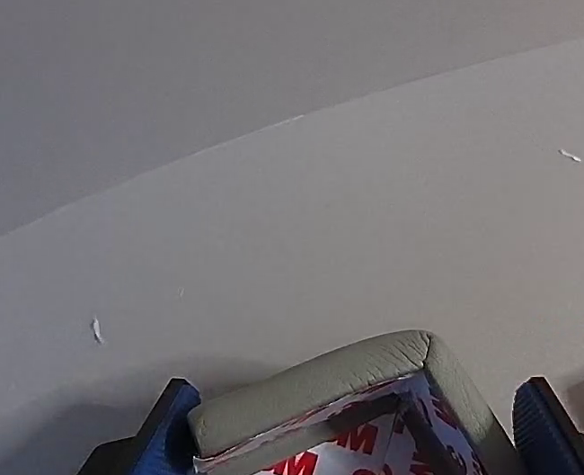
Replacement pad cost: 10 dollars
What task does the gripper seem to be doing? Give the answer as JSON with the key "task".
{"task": "apparently holding or reaching for a padded, frame-like object over a plain surface"}
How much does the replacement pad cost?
The replacement pad costs 10 dollars.
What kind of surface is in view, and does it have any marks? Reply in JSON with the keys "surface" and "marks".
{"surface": "plain, pale grey and smooth", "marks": "a few small white scuffs or scraps"}
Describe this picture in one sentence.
A grey-beige padded frame with red-and-white printed material showing inside it sits between two dark blue-edged gripper fingers, over a plain pale grey surface with a few small white marks.
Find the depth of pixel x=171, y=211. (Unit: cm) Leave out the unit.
16.9
